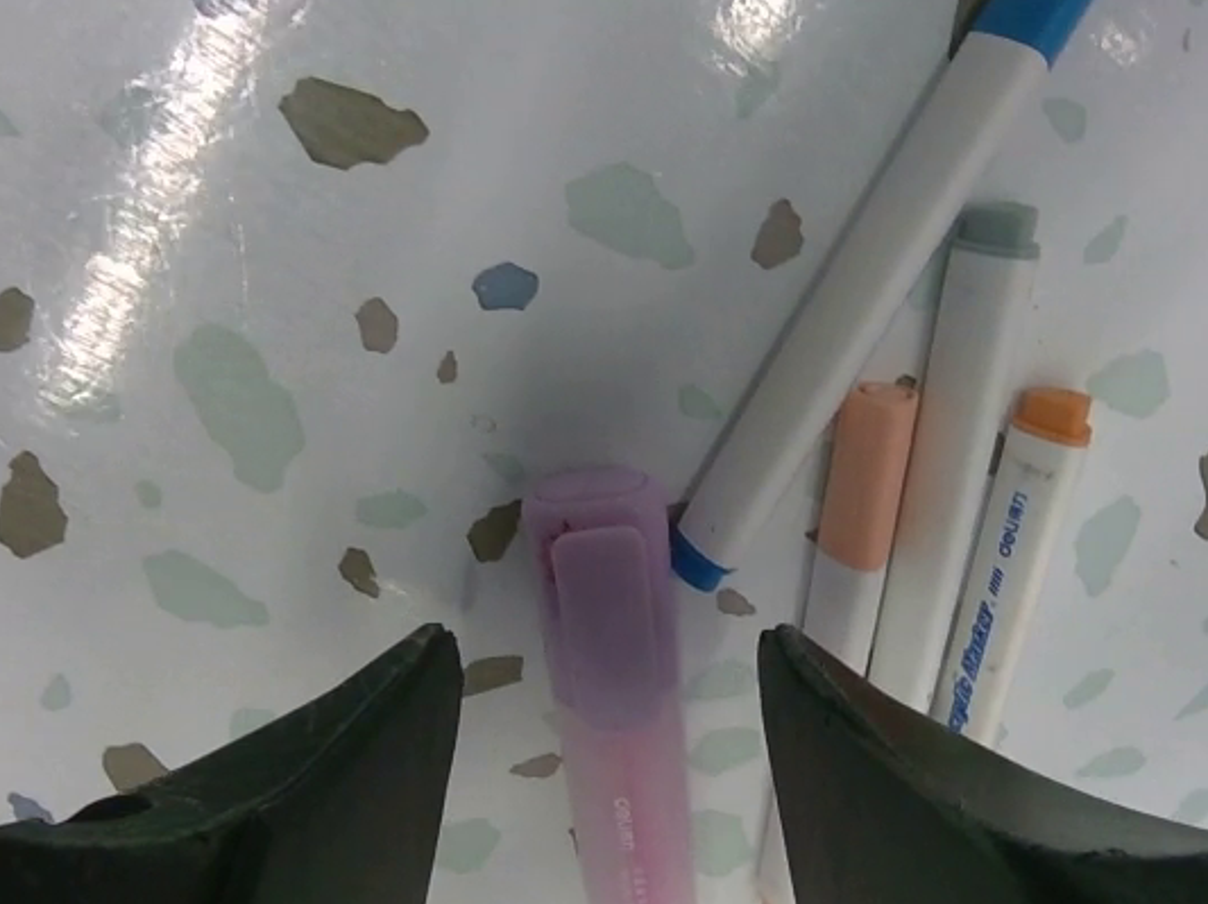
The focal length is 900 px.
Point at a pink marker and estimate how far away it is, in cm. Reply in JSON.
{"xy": [592, 522], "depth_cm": 14.2}
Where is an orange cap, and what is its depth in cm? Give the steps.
Pixel: (875, 420)
Endpoints: (849, 565), (883, 383)
Size in the image = sqrt((883 - 849)^2 + (565 - 383)^2) = 185 px
Physical size: about 3.2 cm
Depth = focal length * physical size / size in the image = 900 * 3.2 / 185 = 15.6 cm
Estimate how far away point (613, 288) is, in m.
0.139
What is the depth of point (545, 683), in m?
0.172
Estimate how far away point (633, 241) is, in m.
0.136
